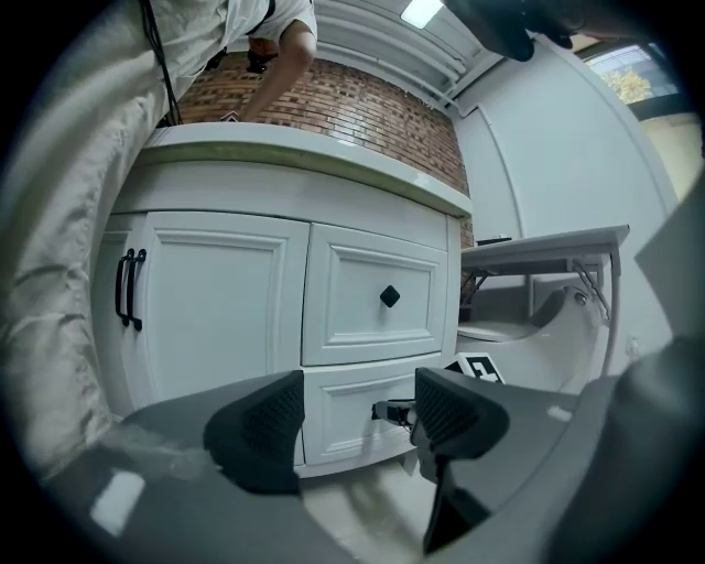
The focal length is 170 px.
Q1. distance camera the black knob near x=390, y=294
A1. Approximately 26.2 cm.

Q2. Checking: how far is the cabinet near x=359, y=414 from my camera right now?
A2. I'd estimate 25.5 cm.

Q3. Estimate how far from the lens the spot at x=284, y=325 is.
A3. 22.0 cm, roughly.

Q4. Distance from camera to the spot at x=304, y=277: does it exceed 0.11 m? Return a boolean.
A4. True

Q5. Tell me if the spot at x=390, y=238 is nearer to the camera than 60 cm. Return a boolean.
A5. True

